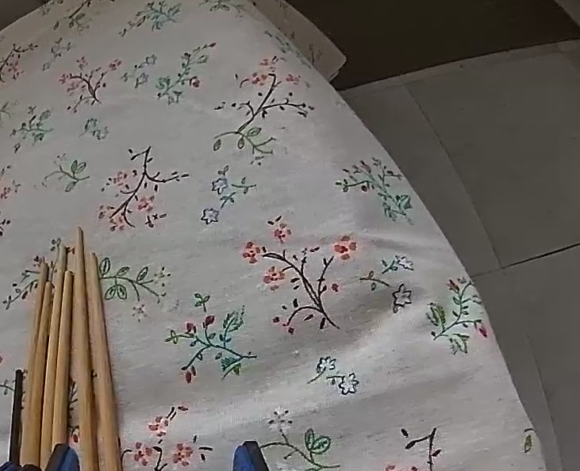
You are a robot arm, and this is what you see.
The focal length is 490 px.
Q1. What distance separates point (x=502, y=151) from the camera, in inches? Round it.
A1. 24

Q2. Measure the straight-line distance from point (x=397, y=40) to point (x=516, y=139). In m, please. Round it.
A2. 0.24

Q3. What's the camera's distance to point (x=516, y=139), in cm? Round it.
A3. 61

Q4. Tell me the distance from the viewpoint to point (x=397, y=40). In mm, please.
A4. 723

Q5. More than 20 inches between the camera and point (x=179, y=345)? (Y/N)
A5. N

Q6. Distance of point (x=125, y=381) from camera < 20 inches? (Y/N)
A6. Y

